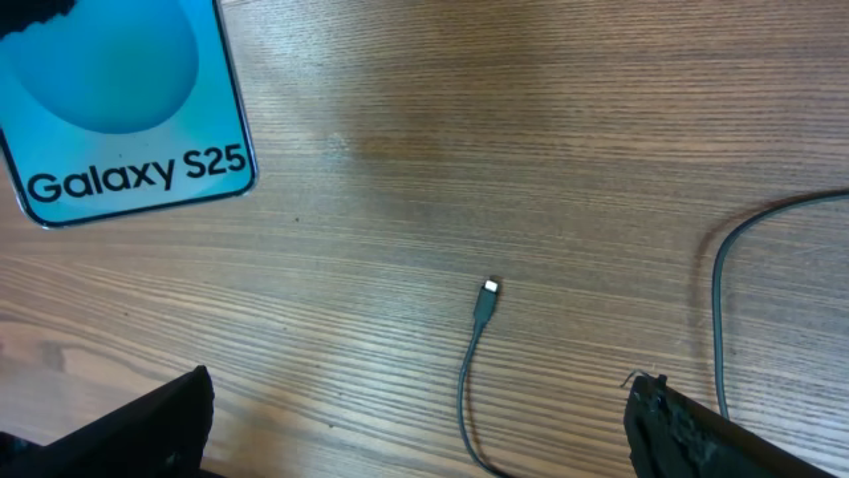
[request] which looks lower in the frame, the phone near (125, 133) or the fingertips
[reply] The fingertips
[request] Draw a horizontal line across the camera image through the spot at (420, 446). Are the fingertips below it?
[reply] No
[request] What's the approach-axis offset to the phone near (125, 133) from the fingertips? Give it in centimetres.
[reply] 6.3 centimetres
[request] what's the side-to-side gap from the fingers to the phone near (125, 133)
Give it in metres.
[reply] Left 0.093 metres
